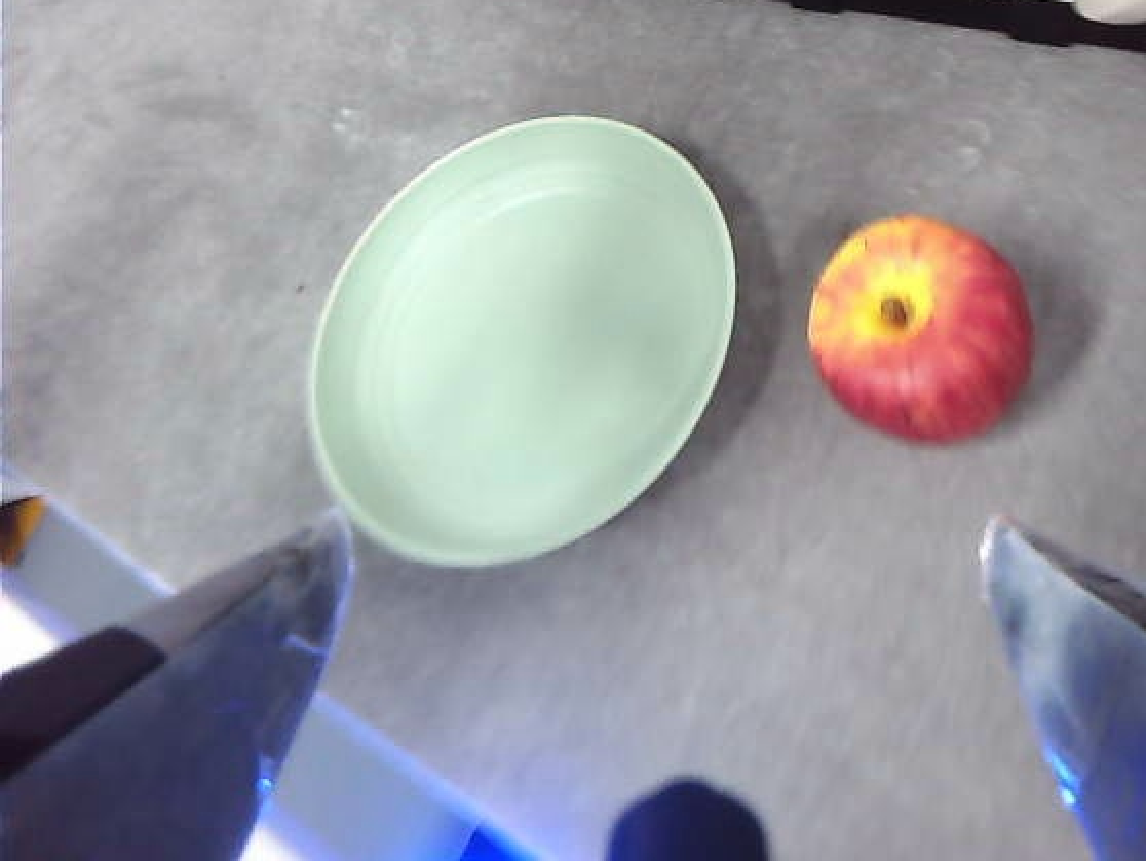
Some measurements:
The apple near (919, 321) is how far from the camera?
28.5 cm

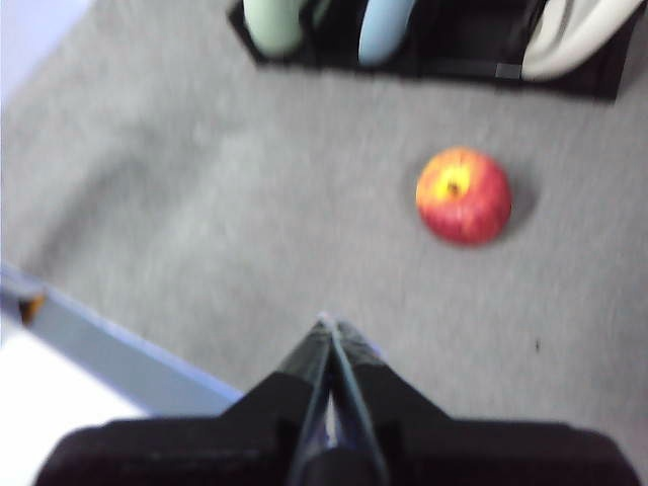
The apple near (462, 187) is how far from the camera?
33.3 cm

